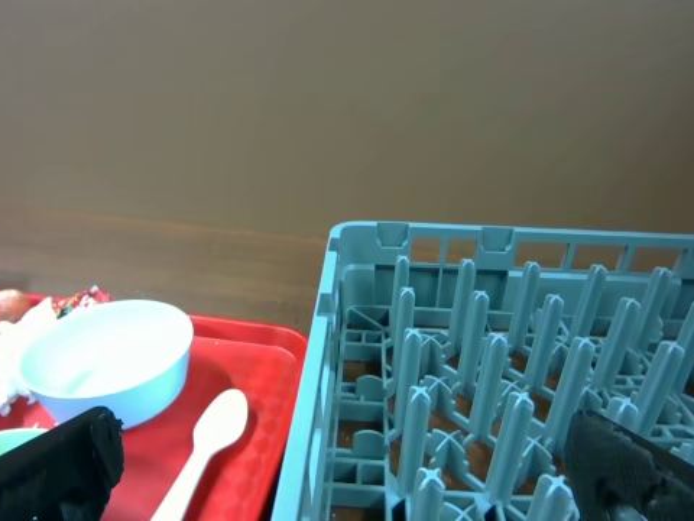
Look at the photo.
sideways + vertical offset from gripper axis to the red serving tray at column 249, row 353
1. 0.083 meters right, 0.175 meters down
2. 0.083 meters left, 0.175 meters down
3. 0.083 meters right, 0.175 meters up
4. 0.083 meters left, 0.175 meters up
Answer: 2
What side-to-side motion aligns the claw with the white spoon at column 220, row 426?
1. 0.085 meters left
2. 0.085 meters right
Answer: 1
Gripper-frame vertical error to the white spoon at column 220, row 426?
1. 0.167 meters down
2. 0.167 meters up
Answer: 1
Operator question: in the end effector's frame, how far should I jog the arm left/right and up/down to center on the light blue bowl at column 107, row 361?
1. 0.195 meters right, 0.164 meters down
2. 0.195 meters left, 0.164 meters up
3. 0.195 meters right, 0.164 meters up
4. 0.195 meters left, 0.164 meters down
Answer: 4
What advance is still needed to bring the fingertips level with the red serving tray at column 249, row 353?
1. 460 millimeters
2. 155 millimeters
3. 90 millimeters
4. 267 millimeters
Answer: 4
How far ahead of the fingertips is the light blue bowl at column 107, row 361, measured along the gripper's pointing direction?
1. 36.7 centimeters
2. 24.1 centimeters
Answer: 2
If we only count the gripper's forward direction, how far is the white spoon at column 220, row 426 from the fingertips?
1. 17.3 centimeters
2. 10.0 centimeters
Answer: 1
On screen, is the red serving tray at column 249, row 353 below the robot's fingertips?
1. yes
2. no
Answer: 2
